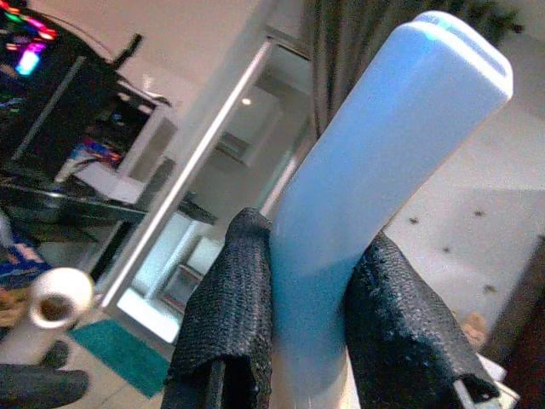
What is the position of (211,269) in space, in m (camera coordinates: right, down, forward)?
(-0.012, 0.014, 0.069)

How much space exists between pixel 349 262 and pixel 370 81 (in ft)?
0.117

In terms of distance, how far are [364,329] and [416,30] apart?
56mm

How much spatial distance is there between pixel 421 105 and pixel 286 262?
4.0 cm

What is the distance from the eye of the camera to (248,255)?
0.224 ft

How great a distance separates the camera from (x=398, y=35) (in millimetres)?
66

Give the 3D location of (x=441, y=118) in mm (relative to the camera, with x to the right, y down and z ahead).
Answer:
(32, -15, 64)

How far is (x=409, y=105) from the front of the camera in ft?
0.210

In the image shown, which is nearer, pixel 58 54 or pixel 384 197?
pixel 384 197

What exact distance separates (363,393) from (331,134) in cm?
5.0

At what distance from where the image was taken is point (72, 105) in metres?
0.931

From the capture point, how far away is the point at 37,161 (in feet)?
3.025

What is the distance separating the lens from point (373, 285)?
0.062 metres

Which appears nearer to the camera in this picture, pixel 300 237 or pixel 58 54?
pixel 300 237

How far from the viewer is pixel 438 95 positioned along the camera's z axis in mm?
63

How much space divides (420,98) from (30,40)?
1.204m

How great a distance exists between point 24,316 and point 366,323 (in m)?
0.227

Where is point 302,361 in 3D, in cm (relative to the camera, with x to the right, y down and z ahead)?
(0.7, 3.7, 7.9)

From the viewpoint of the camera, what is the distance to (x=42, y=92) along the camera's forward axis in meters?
0.858

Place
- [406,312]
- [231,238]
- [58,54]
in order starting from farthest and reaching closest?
1. [58,54]
2. [231,238]
3. [406,312]

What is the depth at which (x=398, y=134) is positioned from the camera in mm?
65

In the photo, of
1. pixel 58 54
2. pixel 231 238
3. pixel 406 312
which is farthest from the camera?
pixel 58 54

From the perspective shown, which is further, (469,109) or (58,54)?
(58,54)
